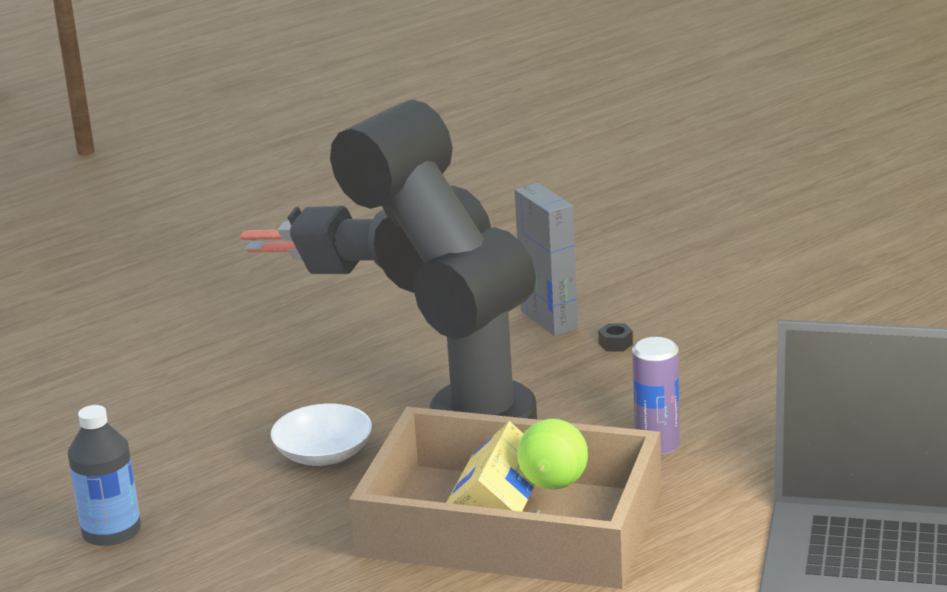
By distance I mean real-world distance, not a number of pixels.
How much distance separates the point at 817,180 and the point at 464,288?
2.984ft

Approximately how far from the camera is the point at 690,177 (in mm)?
3113

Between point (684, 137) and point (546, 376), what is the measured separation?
2.537 feet

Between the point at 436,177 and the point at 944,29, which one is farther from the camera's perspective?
the point at 944,29

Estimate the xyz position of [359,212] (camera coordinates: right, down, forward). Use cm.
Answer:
(-16.9, -12.3, 307.0)

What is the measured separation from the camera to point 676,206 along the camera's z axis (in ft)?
9.925

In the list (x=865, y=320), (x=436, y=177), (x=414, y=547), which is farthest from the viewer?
(x=865, y=320)

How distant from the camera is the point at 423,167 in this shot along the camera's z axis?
239.1 cm

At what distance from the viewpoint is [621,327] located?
8.737 feet

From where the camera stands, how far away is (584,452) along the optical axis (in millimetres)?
2251

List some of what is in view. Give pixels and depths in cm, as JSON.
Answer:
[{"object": "bottle", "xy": [103, 481], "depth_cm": 228.2}, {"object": "box", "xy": [549, 257], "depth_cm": 264.4}]

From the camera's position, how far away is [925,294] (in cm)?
273.7

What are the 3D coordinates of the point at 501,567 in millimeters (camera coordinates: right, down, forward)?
(30, 292, 2222)

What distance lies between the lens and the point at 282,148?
330.4 cm

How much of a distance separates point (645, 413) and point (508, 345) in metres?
0.181

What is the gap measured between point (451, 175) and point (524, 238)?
1.638 ft

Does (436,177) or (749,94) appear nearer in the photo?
(436,177)

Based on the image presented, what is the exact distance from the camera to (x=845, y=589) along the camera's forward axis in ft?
7.037
